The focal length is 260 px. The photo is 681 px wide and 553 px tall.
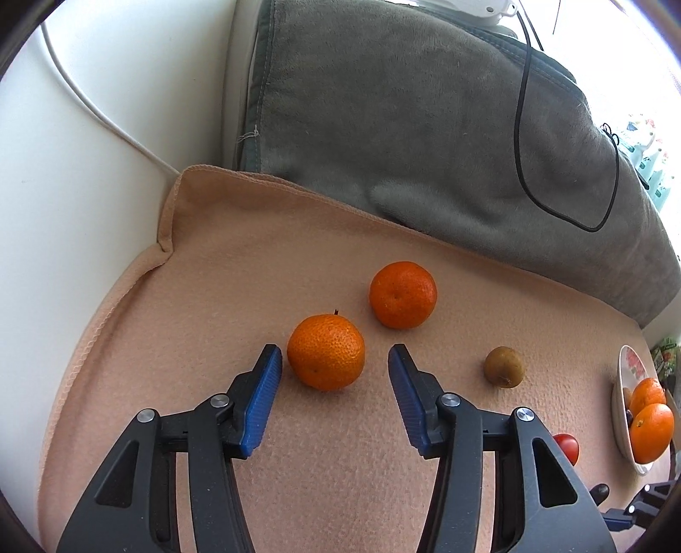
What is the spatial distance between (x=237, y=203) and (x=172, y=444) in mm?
156

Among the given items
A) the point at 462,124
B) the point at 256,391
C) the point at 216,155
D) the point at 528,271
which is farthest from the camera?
the point at 528,271

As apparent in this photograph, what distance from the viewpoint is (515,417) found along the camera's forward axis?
6.1 cm

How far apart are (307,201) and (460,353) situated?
153mm

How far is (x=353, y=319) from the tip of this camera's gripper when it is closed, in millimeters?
32

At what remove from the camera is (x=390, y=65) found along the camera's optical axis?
131 millimetres

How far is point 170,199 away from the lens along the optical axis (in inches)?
5.67

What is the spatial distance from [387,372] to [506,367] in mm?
77

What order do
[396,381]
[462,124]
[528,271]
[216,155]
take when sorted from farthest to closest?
[528,271], [216,155], [462,124], [396,381]

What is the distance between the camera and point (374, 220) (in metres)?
0.204

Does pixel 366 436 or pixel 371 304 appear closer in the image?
pixel 366 436

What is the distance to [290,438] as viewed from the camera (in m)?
0.104

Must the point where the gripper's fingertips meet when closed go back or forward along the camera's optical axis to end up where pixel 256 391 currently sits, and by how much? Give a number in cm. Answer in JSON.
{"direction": "back", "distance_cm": 5.0}

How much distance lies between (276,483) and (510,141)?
0.251m

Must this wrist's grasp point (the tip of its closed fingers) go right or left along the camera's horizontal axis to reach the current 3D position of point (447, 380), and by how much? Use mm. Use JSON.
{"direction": "right", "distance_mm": 68}

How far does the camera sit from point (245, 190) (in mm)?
167

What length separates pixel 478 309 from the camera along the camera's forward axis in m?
0.185

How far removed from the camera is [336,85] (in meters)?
0.149

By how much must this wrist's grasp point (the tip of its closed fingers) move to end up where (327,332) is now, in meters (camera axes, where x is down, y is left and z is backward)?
(-0.013, 0.003, 0.017)

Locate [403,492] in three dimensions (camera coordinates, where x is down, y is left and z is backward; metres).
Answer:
(0.101, -0.033, -0.093)

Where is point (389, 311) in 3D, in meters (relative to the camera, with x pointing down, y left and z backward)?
(0.016, -0.031, -0.147)

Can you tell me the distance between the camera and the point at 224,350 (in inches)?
4.89

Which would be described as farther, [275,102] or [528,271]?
[528,271]

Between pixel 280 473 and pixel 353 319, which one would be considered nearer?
pixel 280 473

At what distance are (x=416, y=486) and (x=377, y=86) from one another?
24.4cm

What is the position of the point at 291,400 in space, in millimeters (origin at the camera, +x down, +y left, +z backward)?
(57, 21, -117)

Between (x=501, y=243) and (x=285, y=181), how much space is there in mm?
186
